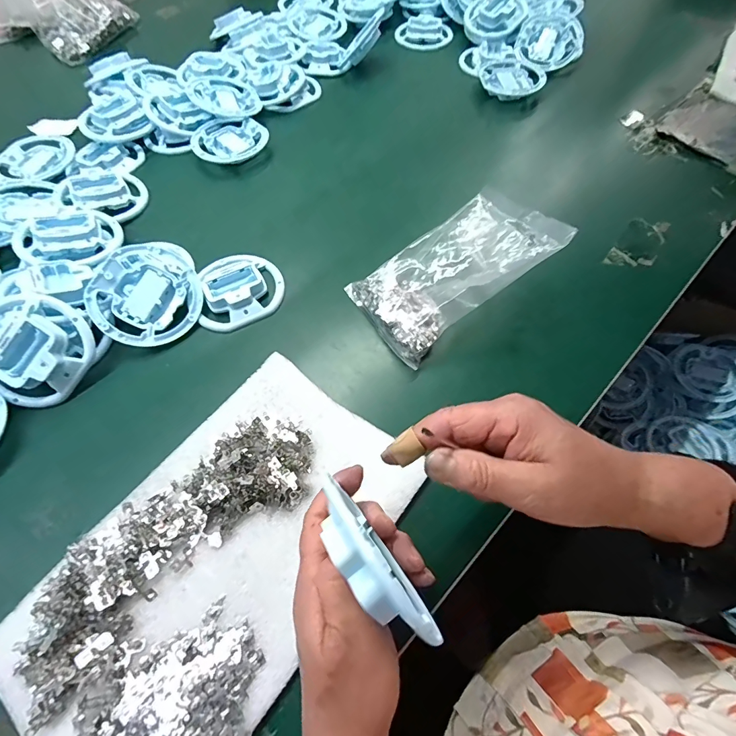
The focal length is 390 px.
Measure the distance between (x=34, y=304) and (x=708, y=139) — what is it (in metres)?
0.85

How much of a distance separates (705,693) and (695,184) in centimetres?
56.6

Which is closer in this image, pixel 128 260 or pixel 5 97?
pixel 128 260

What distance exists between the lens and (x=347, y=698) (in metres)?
0.19

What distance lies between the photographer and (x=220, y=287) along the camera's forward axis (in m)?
0.42

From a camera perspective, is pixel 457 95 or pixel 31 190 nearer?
pixel 31 190

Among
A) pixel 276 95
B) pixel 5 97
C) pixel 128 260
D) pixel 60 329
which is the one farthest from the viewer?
pixel 5 97

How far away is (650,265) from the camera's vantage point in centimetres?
45.3

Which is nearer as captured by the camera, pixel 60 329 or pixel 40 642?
pixel 40 642

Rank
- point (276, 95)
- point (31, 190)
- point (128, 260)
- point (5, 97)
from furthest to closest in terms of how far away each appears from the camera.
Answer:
1. point (5, 97)
2. point (276, 95)
3. point (31, 190)
4. point (128, 260)

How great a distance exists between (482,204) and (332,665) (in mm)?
438

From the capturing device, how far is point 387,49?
0.75m

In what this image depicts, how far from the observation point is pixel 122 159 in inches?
21.96

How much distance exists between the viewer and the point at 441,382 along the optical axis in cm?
39.1

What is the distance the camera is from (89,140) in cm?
56.1

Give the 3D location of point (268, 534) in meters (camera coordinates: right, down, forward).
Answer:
(-0.078, 0.131, 0.308)

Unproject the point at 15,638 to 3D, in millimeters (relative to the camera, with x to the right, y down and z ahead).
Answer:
(-248, 190, 276)

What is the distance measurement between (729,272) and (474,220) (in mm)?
578

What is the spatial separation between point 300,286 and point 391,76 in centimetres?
52.2

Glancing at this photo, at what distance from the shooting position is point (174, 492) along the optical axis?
1.057 ft

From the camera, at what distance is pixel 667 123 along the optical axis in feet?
1.84

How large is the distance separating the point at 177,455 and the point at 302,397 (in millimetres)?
118

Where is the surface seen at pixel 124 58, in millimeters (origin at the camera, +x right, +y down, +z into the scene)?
(-390, -495, 627)
